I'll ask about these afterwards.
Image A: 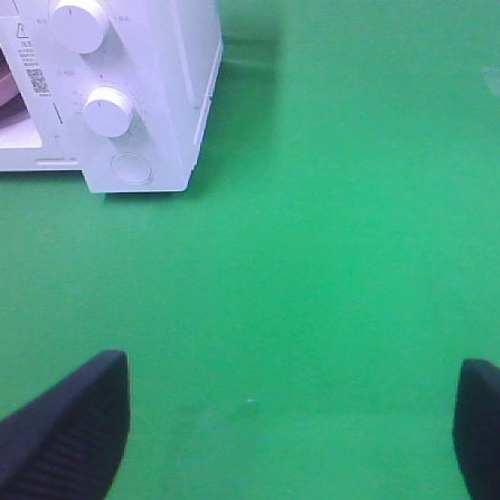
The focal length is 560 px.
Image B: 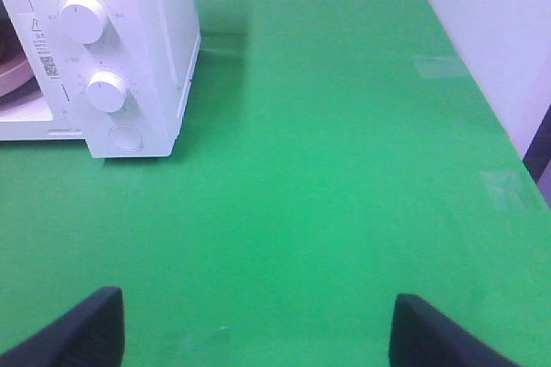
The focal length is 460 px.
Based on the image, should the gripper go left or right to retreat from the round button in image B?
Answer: right
